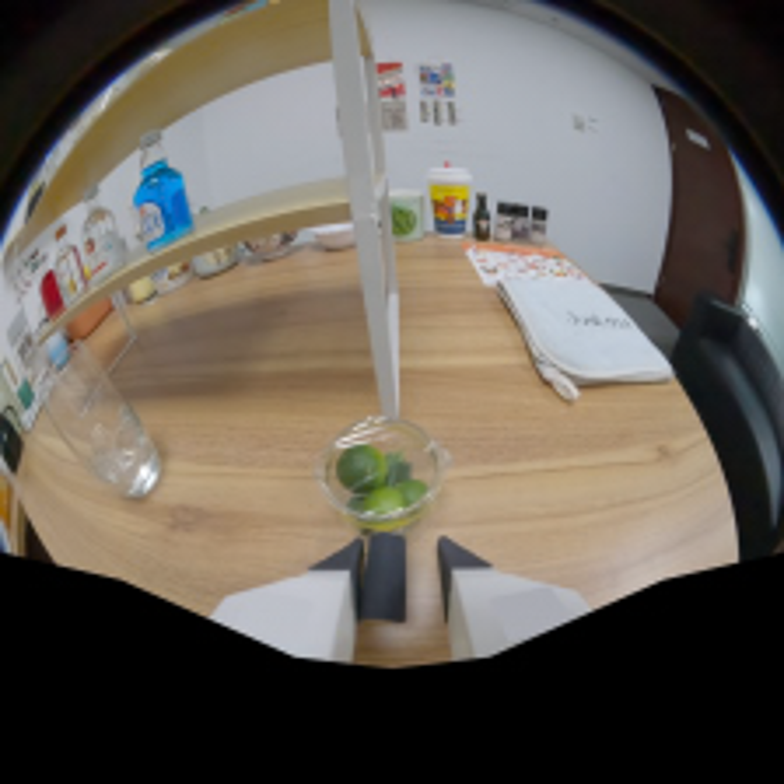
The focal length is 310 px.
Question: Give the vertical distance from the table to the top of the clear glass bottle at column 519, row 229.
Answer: 7.3 centimeters

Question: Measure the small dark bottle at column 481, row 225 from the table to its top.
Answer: 9.0 centimeters

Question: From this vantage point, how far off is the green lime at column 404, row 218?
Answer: 49.2 centimeters

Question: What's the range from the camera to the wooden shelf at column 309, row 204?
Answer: 12.6 centimeters

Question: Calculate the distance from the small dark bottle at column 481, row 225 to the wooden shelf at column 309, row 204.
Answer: 49.0 centimeters

